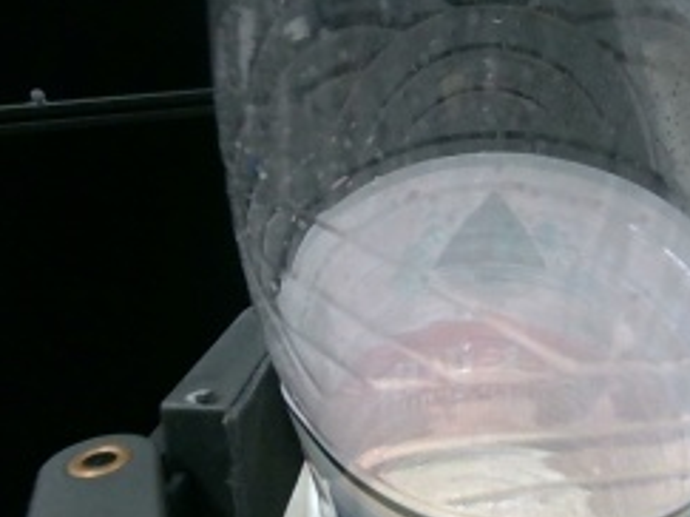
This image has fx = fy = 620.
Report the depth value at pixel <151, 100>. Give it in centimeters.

94.8 cm.

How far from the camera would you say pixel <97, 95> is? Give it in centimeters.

94.9 cm.

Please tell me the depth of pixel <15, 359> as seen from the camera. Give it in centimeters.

100.0 cm.

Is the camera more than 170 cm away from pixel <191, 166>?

Nope.

